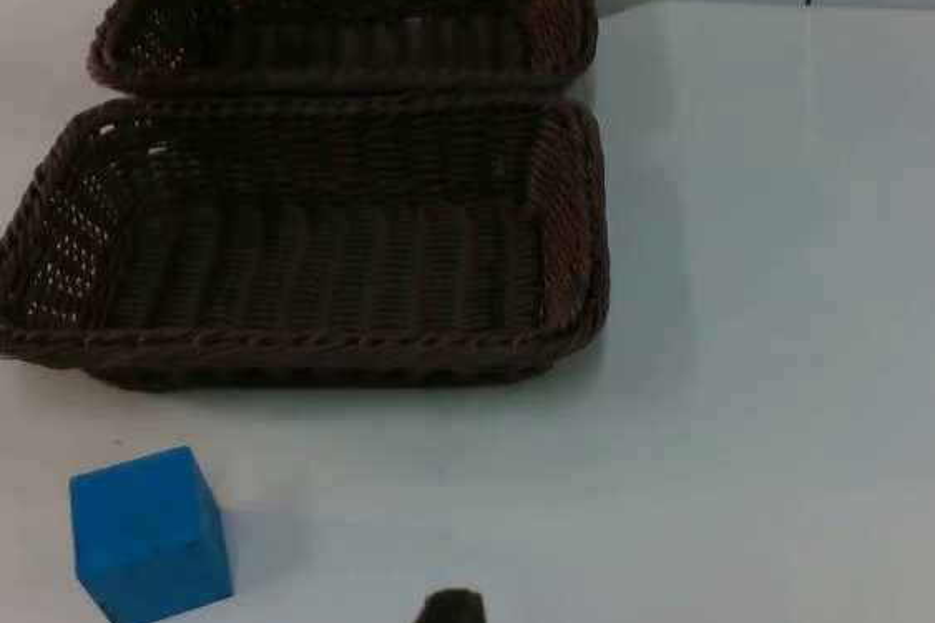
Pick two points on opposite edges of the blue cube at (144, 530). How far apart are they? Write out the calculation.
Actual span ≈ 6.6 cm
Opposite edges: (126, 464), (168, 614)
Apparent span = sqrt((168 - 126)^2 + (614 - 464)^2) = 156 px
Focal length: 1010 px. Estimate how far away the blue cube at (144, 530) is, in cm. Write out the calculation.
Depth = focal length * actual span / apparent span = 1010 * 6.6 / 156 = 42.7 cm
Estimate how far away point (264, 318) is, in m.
0.53
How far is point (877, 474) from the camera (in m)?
0.47
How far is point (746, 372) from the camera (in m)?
0.51
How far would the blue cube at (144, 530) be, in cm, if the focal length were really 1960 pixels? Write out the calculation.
Depth = focal length * actual span / apparent span = 1960 * 6.6 / 156 = 82.9 cm
